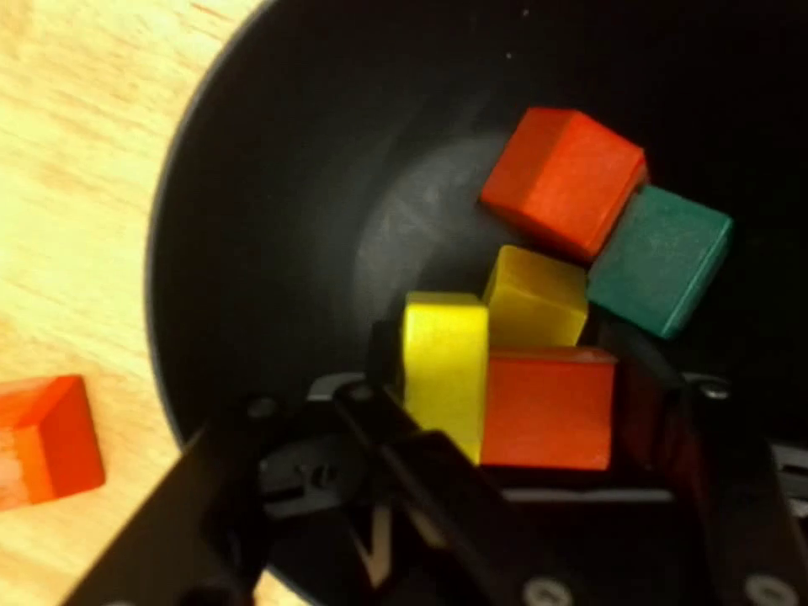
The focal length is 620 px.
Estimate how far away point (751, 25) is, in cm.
14.2
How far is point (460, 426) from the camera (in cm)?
14.1
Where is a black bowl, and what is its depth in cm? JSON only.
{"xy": [260, 210], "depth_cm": 16.4}
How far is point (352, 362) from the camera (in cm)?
19.0
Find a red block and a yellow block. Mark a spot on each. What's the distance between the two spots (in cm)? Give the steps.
Red block: pixel (549, 410), depth ≈ 14.8 cm
Yellow block: pixel (446, 371), depth ≈ 14.0 cm
Gap in the image plane ≈ 2.7 cm
Depth gap = 14.8 − 14.0 = 0.8 cm
Total distance = √(gap in the image plane² + depth gap²) = √(2.7² + 0.8²) = 2.8 cm
